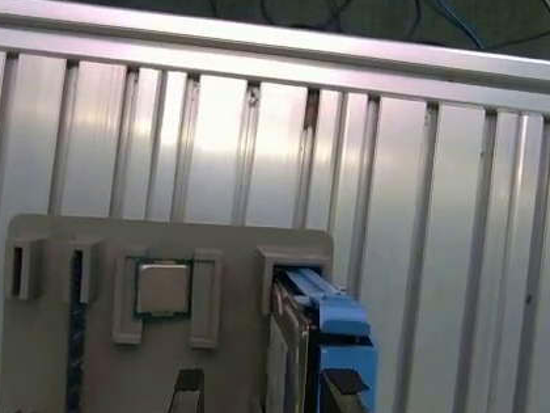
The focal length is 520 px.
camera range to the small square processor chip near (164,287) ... 13 inches
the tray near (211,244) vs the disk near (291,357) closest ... the disk
